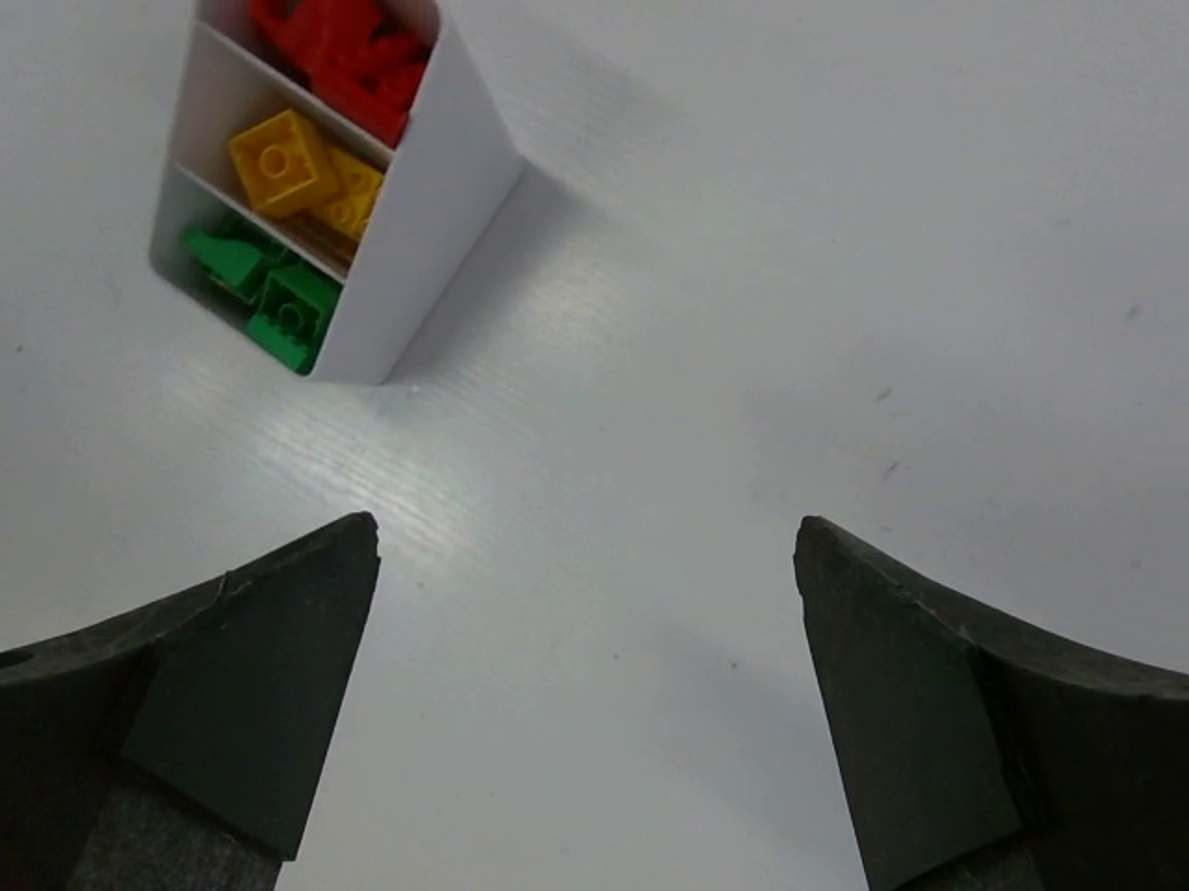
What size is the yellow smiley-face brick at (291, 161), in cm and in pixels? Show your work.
Physical size ≈ 3.8 cm
Edges: (241, 182), (326, 148)
Size in pixels = sqrt((326 - 241)^2 + (182 - 148)^2) = 92 px
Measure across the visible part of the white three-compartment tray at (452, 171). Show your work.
Physical size ≈ 13.8 cm
Edges: (170, 152), (495, 212)
Size in pixels = sqrt((495 - 170)^2 + (212 - 152)^2) = 330 px
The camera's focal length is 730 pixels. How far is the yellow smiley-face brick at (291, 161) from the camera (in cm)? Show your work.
Depth = focal length * physical size / size in pixels = 730 * 3.8 / 92 = 30.2 cm
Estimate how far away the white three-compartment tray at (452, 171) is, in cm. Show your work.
Depth = focal length * physical size / size in pixels = 730 * 13.8 / 330 = 30.5 cm
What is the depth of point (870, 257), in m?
0.350
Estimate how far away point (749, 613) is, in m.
0.359
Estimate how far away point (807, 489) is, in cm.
35.5
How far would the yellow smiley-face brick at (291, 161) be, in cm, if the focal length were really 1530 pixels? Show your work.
Depth = focal length * physical size / size in pixels = 1530 * 3.8 / 92 = 63.2 cm
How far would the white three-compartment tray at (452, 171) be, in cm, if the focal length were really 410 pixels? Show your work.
Depth = focal length * physical size / size in pixels = 410 * 13.8 / 330 = 17.1 cm
